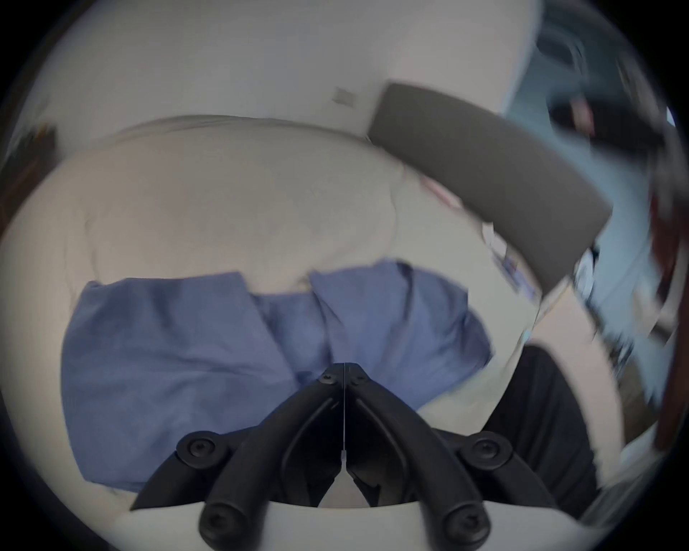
1. What distance is pixel (x=423, y=216) from the camera at (cm)?
59.5
2. If I'm looking through this camera, how far away is pixel (x=257, y=183) (cm)?
35.9
3. What's the distance to pixel (x=331, y=257) from the camera position (cm)?
29.5
4. How much distance lies between pixel (x=355, y=212) and pixel (x=222, y=180), point to point (cm)?
28.8
5. Is pixel (x=355, y=212) more than 88 centimetres from where the picture was taken? Answer yes or no.
no
6. Say which is more distant from the camera: pixel (x=217, y=179) or pixel (x=201, y=241).
pixel (x=217, y=179)
7. Please give distance of pixel (x=331, y=257) from pixel (x=423, y=216). Answer in cm.
43.3
